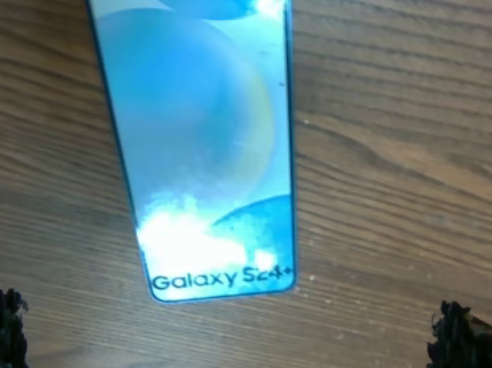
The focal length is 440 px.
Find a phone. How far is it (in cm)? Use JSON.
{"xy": [189, 15], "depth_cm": 16.3}
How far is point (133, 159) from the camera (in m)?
0.19
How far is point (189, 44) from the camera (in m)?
0.17
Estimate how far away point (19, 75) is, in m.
0.18
